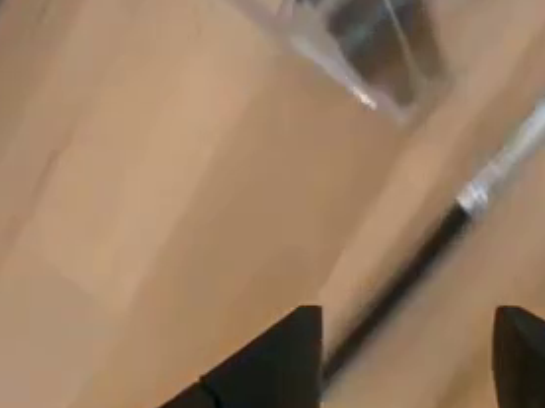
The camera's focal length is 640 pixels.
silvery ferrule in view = Y
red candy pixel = No red candy in view
